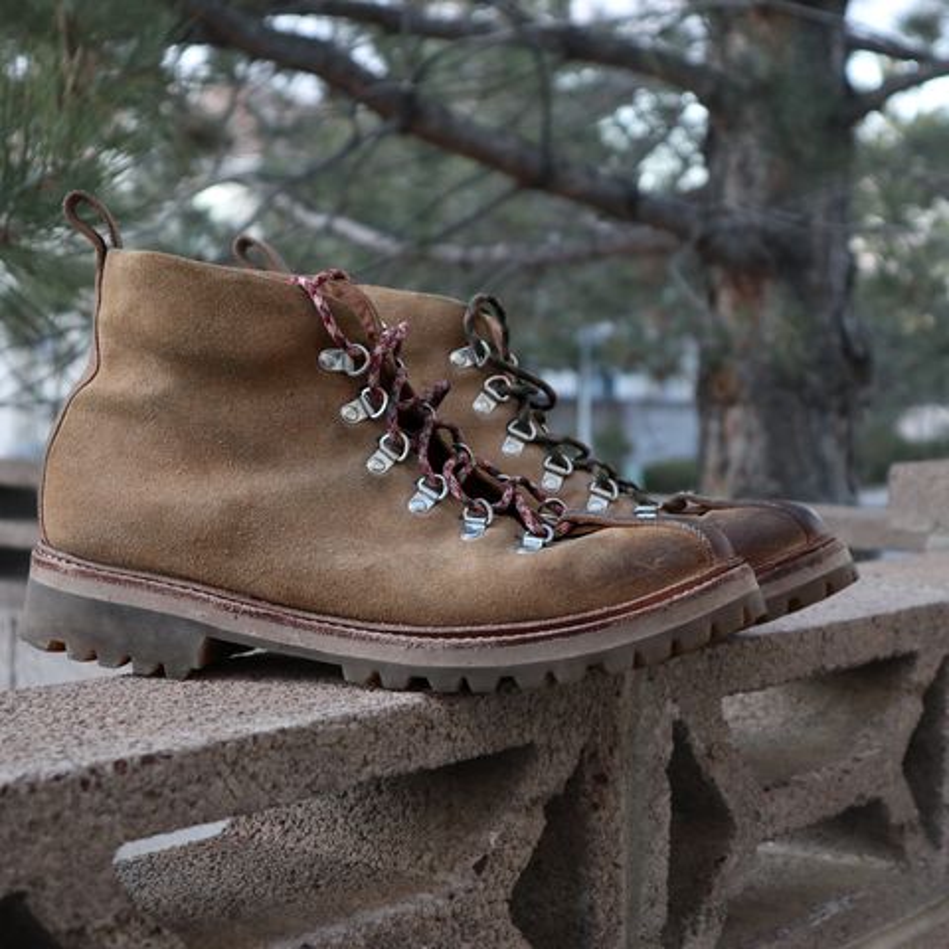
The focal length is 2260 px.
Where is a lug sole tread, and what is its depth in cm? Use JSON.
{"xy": [384, 673], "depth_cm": 89.4}
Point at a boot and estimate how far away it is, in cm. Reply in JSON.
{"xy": [321, 507], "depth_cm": 92.5}
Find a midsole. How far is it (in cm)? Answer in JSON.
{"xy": [398, 637], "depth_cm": 89.7}
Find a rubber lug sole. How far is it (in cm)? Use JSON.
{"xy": [352, 653], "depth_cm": 90.3}
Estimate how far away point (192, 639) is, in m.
0.918
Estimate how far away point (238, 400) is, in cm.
93.5
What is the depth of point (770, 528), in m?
0.953
